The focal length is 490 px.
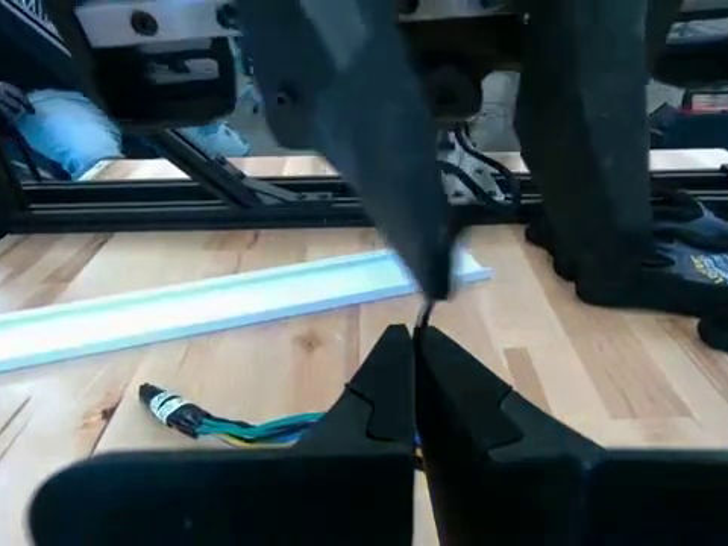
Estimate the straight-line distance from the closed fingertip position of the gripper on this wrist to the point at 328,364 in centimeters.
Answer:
19.2

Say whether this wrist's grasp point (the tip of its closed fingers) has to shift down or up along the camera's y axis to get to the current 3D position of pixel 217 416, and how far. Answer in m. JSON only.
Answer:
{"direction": "down", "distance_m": 0.058}

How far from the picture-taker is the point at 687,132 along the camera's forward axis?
2.07 m

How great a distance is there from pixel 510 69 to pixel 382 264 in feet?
0.81

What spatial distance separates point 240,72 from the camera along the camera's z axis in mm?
141

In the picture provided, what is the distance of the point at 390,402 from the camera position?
0.07m

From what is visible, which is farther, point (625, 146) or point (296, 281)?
point (296, 281)

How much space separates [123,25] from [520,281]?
304 millimetres

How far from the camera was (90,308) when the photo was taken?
346 mm

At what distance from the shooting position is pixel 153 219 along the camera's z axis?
44.8cm

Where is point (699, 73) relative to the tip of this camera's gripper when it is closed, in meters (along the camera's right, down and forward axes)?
(0.078, -0.072, 0.020)

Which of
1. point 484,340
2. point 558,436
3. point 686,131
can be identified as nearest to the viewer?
point 558,436

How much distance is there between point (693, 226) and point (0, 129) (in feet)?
1.89

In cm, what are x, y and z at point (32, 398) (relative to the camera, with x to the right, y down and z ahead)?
(-18.9, 7.1, 28.0)

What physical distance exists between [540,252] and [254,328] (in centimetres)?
23.2

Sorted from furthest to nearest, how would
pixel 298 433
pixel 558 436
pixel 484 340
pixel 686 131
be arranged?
pixel 686 131 > pixel 484 340 > pixel 298 433 > pixel 558 436

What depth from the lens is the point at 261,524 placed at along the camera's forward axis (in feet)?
0.12

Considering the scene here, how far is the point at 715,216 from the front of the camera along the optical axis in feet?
1.36

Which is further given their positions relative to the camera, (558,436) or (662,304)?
(662,304)

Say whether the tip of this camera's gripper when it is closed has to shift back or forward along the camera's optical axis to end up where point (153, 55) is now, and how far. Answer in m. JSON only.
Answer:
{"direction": "forward", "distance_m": 0.025}

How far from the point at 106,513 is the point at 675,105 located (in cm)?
256.5

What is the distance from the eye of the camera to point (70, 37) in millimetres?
119

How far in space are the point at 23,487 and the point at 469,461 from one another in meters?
0.25

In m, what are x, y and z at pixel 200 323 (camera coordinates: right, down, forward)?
(-0.105, 0.033, 0.319)

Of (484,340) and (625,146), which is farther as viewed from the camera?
(484,340)

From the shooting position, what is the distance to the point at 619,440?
0.24 meters

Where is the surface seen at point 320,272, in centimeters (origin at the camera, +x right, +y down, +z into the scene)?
(-3.3, -0.1, 37.3)
